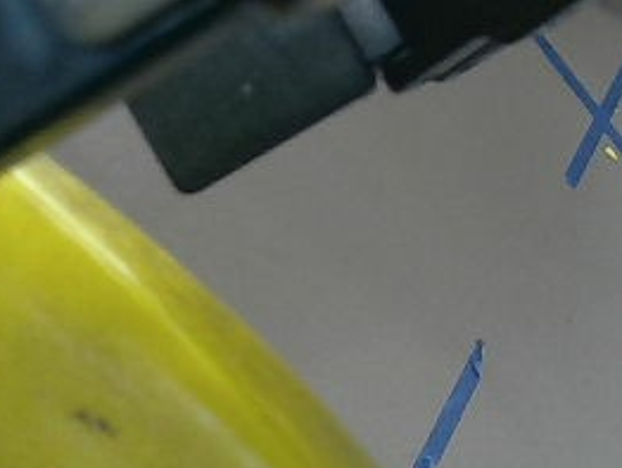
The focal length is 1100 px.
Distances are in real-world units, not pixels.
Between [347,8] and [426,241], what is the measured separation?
35.7 cm

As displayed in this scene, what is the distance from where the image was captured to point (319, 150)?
1.542ft

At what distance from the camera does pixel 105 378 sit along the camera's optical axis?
0.353 ft

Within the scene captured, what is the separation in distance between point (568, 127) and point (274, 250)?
22.1 centimetres

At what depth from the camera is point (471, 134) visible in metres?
0.54

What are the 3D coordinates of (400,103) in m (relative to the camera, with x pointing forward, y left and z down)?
(0.510, -0.041, -0.060)

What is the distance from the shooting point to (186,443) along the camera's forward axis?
0.11 metres

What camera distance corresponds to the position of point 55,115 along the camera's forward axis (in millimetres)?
79

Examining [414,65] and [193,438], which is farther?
[414,65]

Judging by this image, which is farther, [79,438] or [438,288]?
[438,288]

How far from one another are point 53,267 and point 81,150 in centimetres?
29.9

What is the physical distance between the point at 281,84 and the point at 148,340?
0.162ft

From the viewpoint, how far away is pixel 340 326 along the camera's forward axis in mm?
449

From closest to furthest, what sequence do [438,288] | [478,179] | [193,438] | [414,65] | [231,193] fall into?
[193,438] < [414,65] < [231,193] < [438,288] < [478,179]

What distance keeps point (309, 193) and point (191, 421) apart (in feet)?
1.16

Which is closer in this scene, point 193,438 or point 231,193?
point 193,438

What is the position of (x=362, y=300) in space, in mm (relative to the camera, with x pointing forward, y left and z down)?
(460, -21, 28)

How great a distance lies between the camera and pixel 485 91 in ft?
1.81

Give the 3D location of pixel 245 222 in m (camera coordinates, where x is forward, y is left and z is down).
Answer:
(0.435, 0.026, -0.005)

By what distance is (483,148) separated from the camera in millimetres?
537

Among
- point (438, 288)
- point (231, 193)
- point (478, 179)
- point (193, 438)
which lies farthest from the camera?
point (478, 179)

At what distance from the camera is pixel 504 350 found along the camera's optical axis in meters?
0.50
